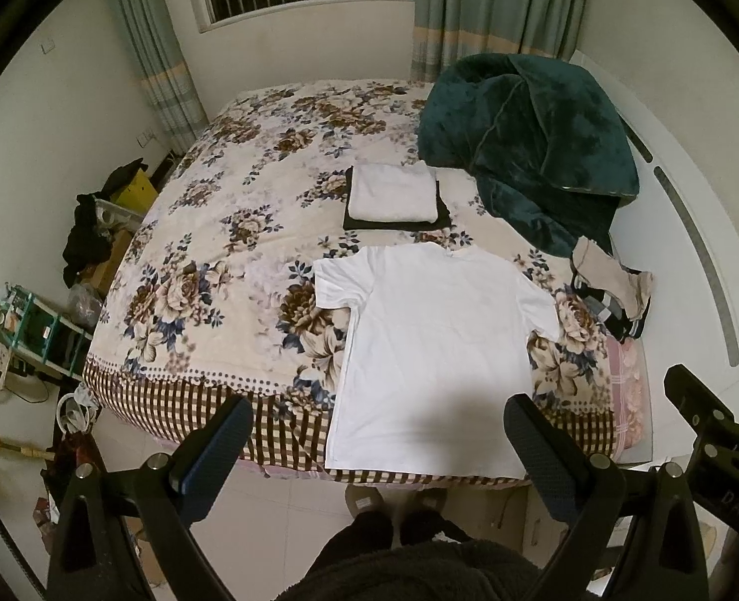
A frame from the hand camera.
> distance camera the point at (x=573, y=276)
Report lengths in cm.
74.8 centimeters
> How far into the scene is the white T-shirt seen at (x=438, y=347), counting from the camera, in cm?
67.7 centimeters
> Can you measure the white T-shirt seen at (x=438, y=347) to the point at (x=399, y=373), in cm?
10.7 centimeters
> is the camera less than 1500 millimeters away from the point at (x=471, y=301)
Yes
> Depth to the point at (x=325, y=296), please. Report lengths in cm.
75.2 centimeters
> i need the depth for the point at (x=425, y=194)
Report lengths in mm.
820 millimeters
